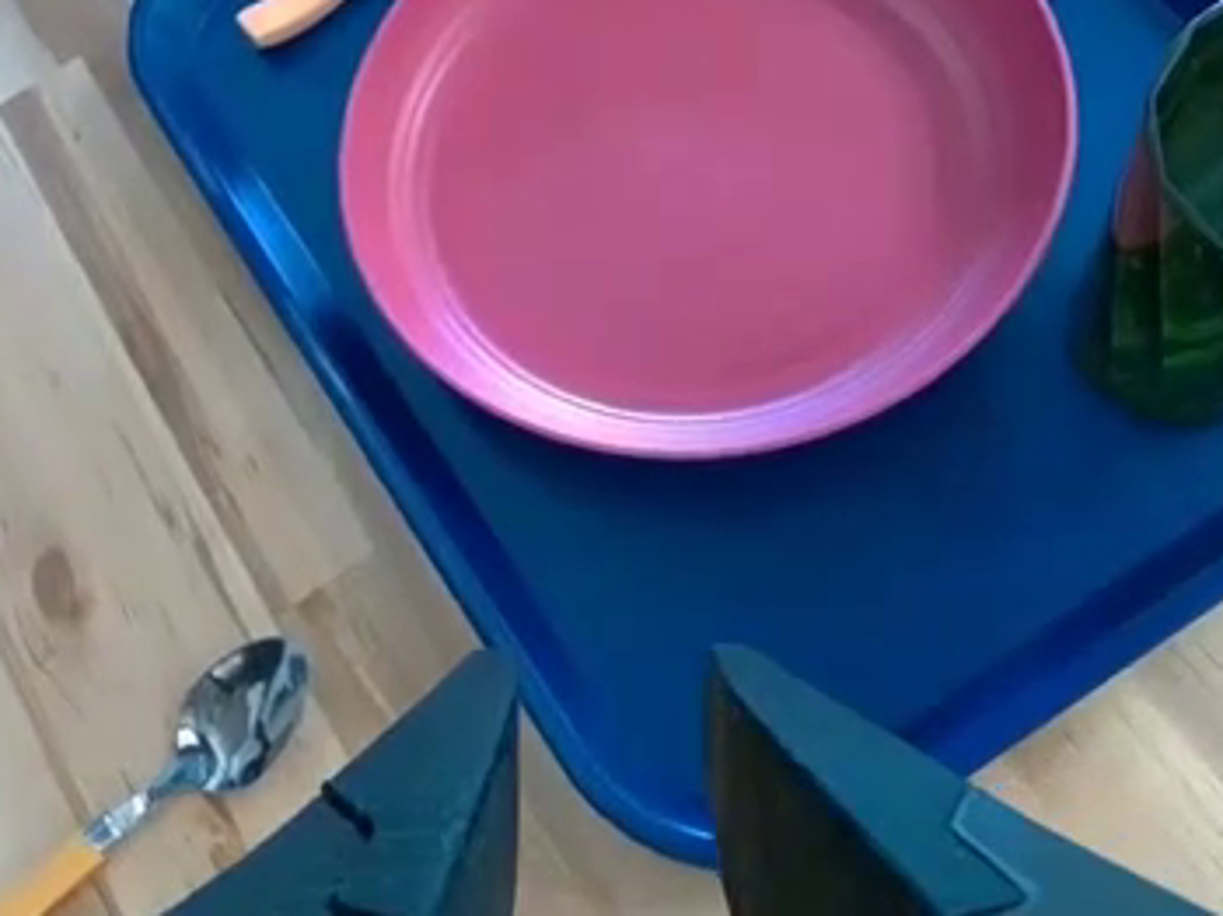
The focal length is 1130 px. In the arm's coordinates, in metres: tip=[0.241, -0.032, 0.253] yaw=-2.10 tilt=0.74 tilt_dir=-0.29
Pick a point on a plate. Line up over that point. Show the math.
Plate: at (707, 159)
Where the gripper would land: (725, 851)
Error right in the picture: about 0.008 m
Error up in the picture: about 0.244 m
Picture right, in the arm's axes = (cos(yaw), sin(yaw)) = (cos(-2.10), sin(-2.10)) = (-0.505, -0.863)
Picture up, in the arm's axes = (-sin(yaw), cos(yaw)) = (0.863, -0.505)
Move = error right * picture right + error up * picture up = 0.008 * (-0.505, -0.863) + 0.244 * (0.863, -0.505) = (0.207, -0.130) m
New position = tip + move = (0.241, -0.032) + (0.207, -0.130) = (0.448, -0.162) m
Distance to move = sqrt(0.207^2 + (-0.130)^2) = 0.244 m
Lined up before the move (within 0.02 m)? 0.244 >= 0.02, so no
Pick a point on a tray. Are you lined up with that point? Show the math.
Tray: at (962, 589)
Where the gripper would land: (725, 851)
Error right in the picture: about 0.079 m
Error up in the picture: about 0.080 m
Picture right, in the arm's axes = (cos(yaw), sin(yaw)) = (cos(-2.10), sin(-2.10)) = (-0.505, -0.863)
Picture up, in the arm's axes = (-sin(yaw), cos(yaw)) = (0.863, -0.505)
Move = error right * picture right + error up * picture up = 0.079 * (-0.505, -0.863) + 0.080 * (0.863, -0.505) = (0.029, -0.109) m
New position = tip + move = (0.241, -0.032) + (0.029, -0.109) = (0.270, -0.141) m
Distance to move = sqrt(0.029^2 + (-0.109)^2) = 0.113 m
Lined up (within 0.02 m)? 0.113 >= 0.02, so no
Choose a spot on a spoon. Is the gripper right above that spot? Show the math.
Spoon: at (249, 693)
Where the gripper would land: (725, 851)
Error right in the picture: about -0.159 m
Error up in the picture: about 0.053 m
Picture right, in the arm's axes = (cos(yaw), sin(yaw)) = (cos(-2.10), sin(-2.10)) = (-0.505, -0.863)
Picture up, in the arm's axes = (-sin(yaw), cos(yaw)) = (0.863, -0.505)
Move = error right * picture right + error up * picture up = -0.159 * (-0.505, -0.863) + 0.053 * (0.863, -0.505) = (0.126, 0.110) m
New position = tip + move = (0.241, -0.032) + (0.126, 0.110) = (0.367, 0.078) m
Distance to move = sqrt(0.126^2 + 0.110^2) = 0.167 m
Lined up (within 0.02 m)? 0.167 >= 0.02, so no
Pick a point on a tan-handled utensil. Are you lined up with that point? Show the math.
Tan-handled utensil: at (288, 12)
Where the gripper would land: (725, 851)
Error right in the picture: about -0.160 m
Error up in the picture: about 0.335 m
Picture right, in the arm's axes = (cos(yaw), sin(yaw)) = (cos(-2.10), sin(-2.10)) = (-0.505, -0.863)
Picture up, in the arm's axes = (-sin(yaw), cos(yaw)) = (0.863, -0.505)
Move = error right * picture right + error up * picture up = -0.160 * (-0.505, -0.863) + 0.335 * (0.863, -0.505) = (0.370, -0.031) m
New position = tip + move = (0.241, -0.032) + (0.370, -0.031) = (0.611, -0.063) m
Distance to move = sqrt(0.370^2 + (-0.031)^2) = 0.371 m
Lined up (within 0.02 m)? 0.371 >= 0.02, so no
